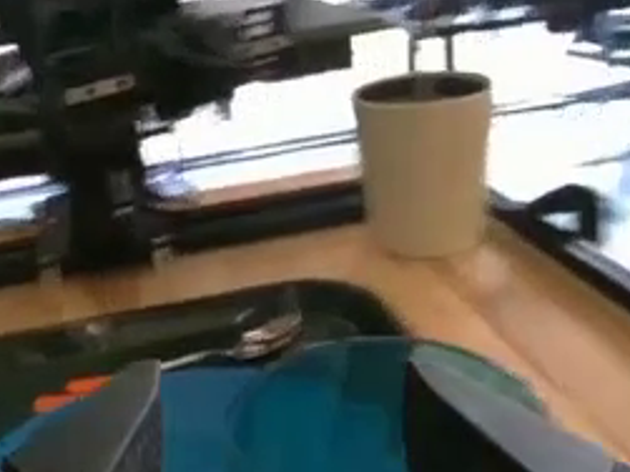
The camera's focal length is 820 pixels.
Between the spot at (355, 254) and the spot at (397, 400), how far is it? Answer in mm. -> 478 millimeters
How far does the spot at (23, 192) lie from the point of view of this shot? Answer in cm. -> 98.8 centimeters
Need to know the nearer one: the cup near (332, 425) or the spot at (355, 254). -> the cup near (332, 425)
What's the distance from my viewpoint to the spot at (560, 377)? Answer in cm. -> 53.5 centimeters
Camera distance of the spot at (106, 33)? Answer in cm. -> 57.1 centimeters
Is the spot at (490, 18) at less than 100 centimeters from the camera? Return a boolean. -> false
